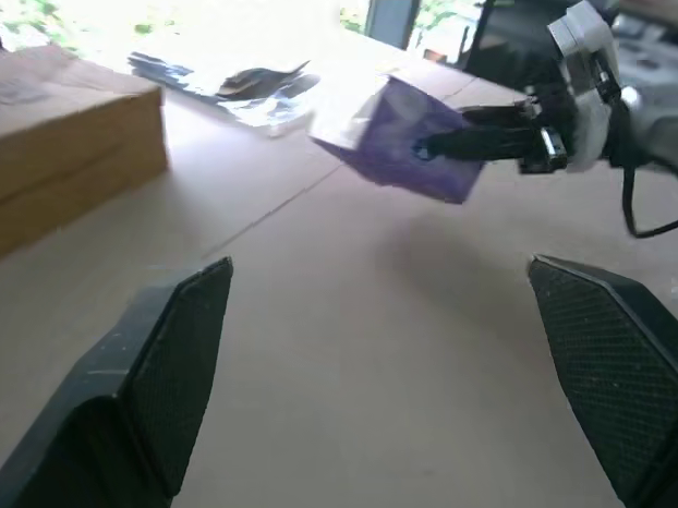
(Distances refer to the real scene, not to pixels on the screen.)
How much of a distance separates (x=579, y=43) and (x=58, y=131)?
37.1 cm

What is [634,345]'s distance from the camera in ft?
0.216

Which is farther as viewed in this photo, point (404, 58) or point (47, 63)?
point (404, 58)

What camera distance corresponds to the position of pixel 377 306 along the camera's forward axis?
318 mm

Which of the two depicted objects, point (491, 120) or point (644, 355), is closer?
point (644, 355)

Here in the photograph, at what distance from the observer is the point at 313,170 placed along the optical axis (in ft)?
1.502

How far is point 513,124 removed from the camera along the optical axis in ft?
1.051

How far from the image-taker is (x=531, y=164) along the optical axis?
0.327 m

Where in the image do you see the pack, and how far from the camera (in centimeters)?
(412, 153), 34.2 centimeters

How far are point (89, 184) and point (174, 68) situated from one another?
0.970ft

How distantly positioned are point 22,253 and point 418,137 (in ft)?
1.011

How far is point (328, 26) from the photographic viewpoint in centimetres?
85.0

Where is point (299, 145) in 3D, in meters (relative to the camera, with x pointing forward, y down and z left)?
(0.495, -0.125, 0.046)

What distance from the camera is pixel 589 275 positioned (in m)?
0.080

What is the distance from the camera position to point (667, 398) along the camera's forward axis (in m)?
0.060

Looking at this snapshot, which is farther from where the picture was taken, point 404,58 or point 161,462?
point 404,58

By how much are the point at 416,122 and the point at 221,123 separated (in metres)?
0.269

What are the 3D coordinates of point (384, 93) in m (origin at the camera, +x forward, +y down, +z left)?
(0.324, -0.122, -0.034)
